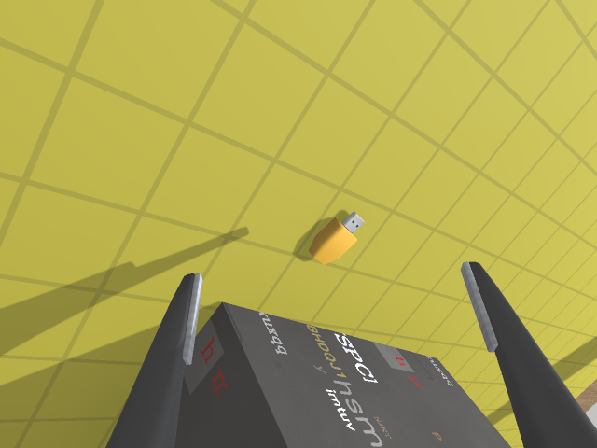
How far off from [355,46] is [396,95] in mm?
27

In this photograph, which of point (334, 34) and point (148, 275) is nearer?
point (334, 34)

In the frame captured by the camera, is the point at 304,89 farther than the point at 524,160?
No

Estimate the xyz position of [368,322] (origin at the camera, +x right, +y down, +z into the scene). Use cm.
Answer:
(3.7, 5.2, 24.1)

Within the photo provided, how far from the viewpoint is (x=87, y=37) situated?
111mm

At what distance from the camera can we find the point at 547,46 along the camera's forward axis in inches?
7.14

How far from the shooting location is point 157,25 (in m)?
0.117

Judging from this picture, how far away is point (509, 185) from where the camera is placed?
22.5 cm

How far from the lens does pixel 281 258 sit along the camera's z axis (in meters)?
0.184

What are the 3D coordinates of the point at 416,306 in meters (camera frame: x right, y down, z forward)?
(0.065, 0.046, 0.253)

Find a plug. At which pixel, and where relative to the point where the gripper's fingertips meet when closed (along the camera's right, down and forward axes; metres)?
(335,239), offset (0.004, -0.009, 0.031)

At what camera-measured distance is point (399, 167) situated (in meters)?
0.184

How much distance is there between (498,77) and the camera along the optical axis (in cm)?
18.0

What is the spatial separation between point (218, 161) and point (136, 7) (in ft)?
0.163

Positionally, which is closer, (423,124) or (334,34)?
(334,34)

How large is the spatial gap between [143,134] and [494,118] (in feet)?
0.466

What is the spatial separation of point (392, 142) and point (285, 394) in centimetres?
10.0

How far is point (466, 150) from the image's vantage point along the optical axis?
19.6cm
